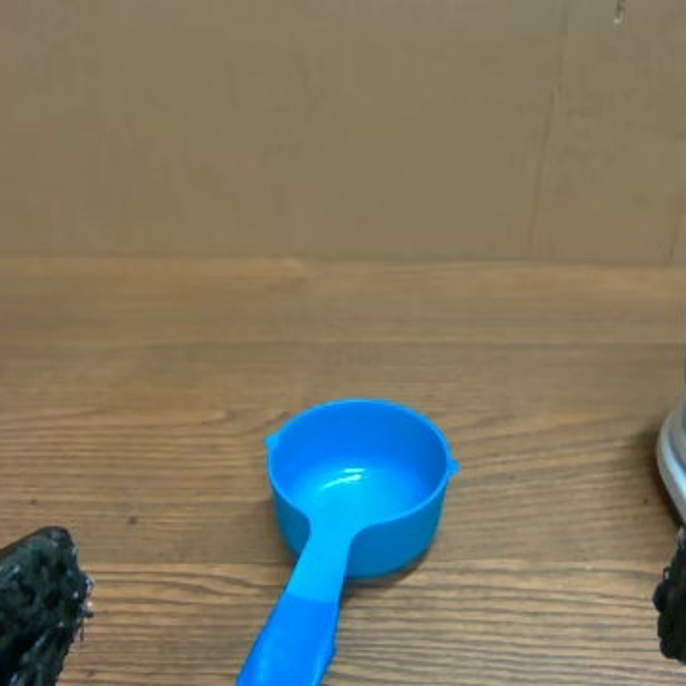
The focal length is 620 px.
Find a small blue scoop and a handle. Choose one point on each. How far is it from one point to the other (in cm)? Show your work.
Small blue scoop: at (361, 465), depth ≈ 33.3 cm
Handle: at (290, 658), depth ≈ 20.4 cm
Offset across the image ≈ 4.3 cm
Depth offset = 33.3 − 20.4 = 12.9 cm
Straight-line distance = √(offset across the image² + depth offset²) = √(4.3² + 12.9²) = 13.6 cm
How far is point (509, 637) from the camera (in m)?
0.265
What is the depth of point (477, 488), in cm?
34.3
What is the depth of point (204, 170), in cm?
57.1
